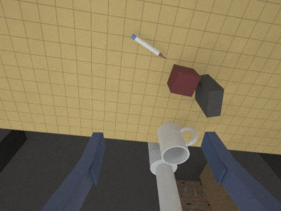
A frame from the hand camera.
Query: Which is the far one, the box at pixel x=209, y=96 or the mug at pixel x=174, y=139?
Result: The mug
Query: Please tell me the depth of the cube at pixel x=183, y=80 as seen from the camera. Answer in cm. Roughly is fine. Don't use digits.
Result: Thirty-two centimetres
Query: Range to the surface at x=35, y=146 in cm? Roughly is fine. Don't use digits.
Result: One hundred sixty-eight centimetres
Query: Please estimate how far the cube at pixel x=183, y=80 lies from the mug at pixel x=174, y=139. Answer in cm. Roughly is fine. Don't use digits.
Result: Fifteen centimetres
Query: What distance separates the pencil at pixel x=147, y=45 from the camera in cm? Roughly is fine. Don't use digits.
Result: Thirty-two centimetres
